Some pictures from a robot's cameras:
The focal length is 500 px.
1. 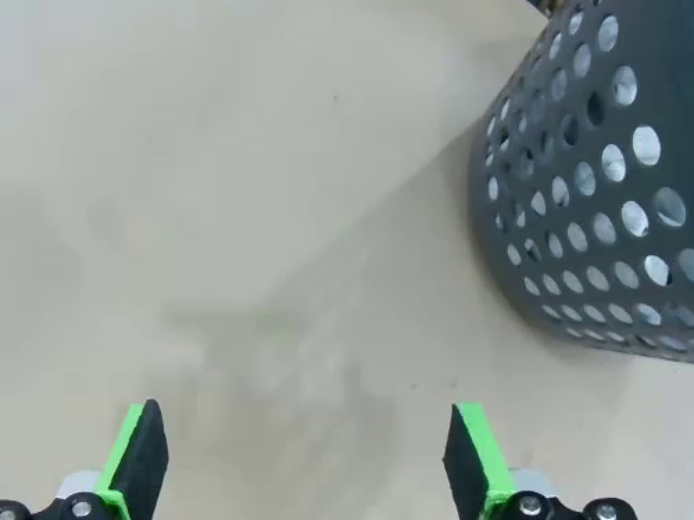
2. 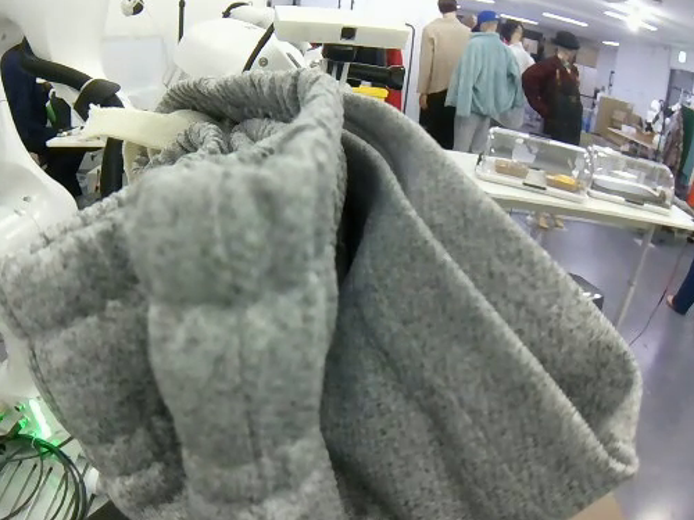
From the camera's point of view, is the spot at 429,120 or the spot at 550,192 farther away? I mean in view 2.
The spot at 429,120, I'd say.
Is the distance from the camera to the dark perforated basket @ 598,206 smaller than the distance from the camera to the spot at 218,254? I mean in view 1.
yes
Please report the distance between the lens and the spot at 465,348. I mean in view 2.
0.076 m, roughly.
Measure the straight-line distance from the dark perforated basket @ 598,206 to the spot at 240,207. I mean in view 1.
Close to 0.186 m.
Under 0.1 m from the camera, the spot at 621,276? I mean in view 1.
no
